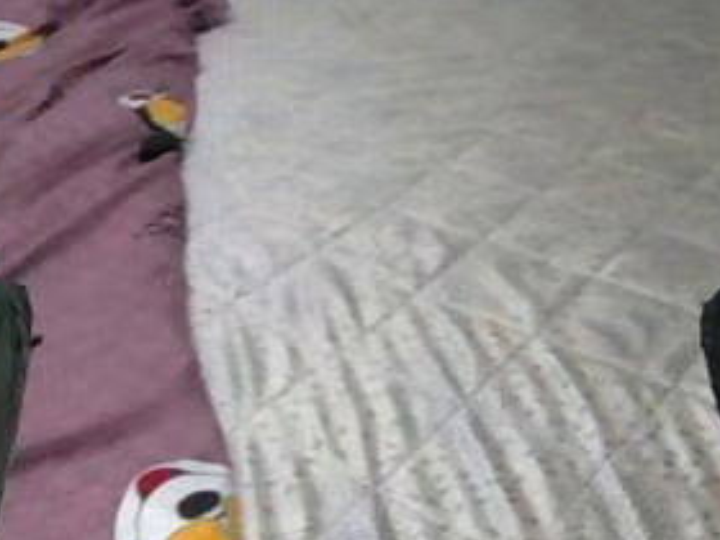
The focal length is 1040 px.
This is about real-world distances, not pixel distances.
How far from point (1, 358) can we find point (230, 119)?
3.013 ft

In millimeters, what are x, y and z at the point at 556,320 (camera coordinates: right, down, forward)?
(137, 35, 747)

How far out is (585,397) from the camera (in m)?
0.68

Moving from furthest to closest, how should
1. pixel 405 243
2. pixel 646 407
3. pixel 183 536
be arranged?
pixel 405 243 > pixel 646 407 > pixel 183 536

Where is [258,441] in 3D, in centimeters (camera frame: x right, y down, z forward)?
(-6.2, 10.2, 63.1)

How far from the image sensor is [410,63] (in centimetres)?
112.8

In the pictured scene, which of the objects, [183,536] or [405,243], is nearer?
[183,536]

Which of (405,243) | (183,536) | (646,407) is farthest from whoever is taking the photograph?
(405,243)

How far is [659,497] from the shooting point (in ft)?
2.00

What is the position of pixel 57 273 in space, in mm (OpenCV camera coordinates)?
(-212, 3, 724)

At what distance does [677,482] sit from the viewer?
61.9 centimetres

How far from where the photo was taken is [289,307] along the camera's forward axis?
2.444ft

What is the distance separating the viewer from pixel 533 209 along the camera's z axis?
0.87 metres

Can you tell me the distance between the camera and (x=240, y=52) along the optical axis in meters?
1.14

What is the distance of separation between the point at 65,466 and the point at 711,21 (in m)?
1.01

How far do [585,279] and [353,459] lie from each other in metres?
0.26

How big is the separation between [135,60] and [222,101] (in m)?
0.09

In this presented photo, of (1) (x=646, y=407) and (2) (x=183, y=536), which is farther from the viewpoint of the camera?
(1) (x=646, y=407)

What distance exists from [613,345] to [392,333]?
0.490 feet

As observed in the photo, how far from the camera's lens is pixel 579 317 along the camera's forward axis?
0.75 meters

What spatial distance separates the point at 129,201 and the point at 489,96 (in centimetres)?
41.7

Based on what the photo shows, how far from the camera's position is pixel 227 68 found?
1101 mm
